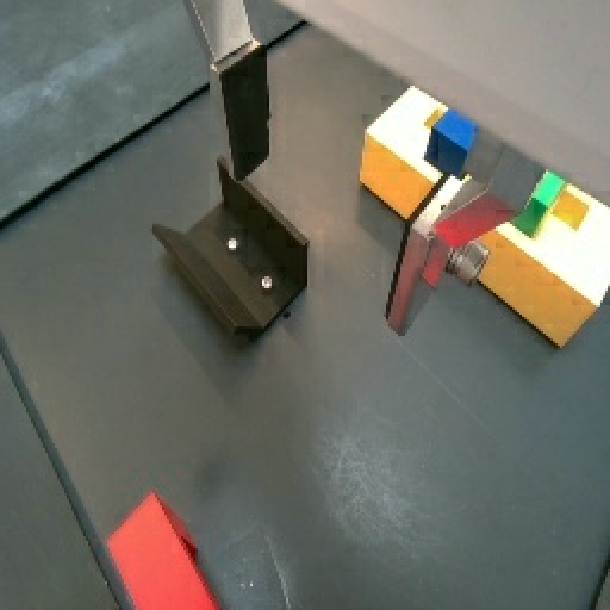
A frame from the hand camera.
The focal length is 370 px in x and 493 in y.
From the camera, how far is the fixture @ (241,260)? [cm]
36.7 centimeters
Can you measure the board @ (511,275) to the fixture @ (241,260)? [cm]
24.9 centimeters
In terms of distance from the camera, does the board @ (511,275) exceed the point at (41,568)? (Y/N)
Y
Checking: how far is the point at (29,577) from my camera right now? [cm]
22.9 centimeters
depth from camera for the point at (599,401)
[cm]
31.0 centimeters
